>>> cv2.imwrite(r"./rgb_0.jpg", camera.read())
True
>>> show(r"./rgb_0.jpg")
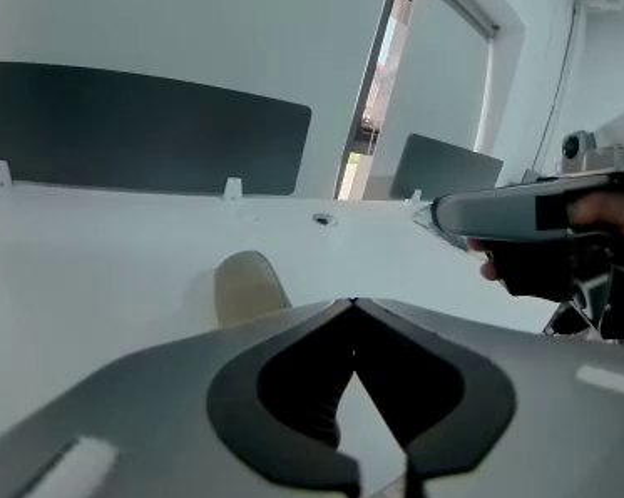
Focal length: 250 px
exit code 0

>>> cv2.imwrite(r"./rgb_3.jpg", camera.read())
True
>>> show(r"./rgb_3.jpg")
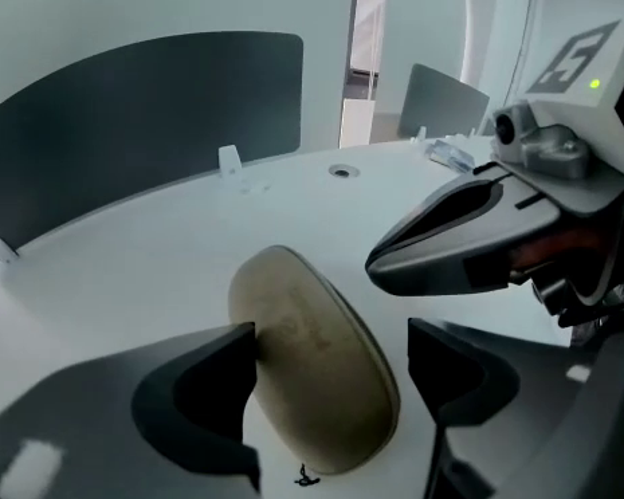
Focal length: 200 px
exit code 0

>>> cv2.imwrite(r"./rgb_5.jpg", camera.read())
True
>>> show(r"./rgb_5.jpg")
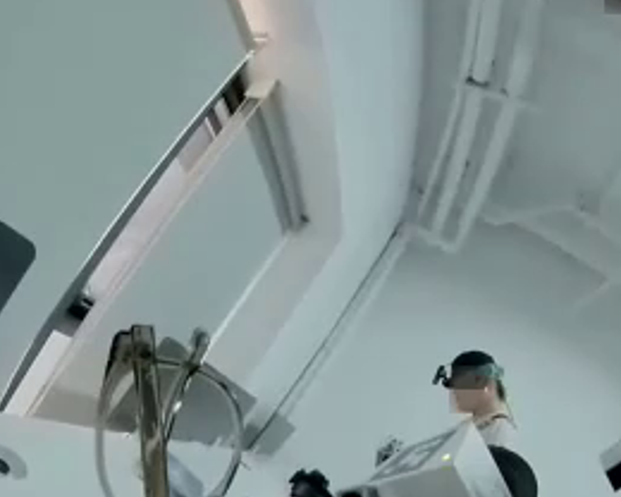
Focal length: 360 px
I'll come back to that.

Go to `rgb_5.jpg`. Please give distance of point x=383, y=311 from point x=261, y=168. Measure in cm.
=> 192.7cm.
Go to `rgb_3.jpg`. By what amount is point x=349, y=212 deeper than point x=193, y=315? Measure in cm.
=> 11.5cm.
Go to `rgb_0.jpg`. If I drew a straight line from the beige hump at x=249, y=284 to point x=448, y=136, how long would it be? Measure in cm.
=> 132.7cm.
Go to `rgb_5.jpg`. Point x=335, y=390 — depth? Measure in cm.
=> 259.4cm.
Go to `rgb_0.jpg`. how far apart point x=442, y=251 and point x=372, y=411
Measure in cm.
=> 45.8cm.
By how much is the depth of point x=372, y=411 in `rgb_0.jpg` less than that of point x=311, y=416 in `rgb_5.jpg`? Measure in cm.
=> 224.4cm.
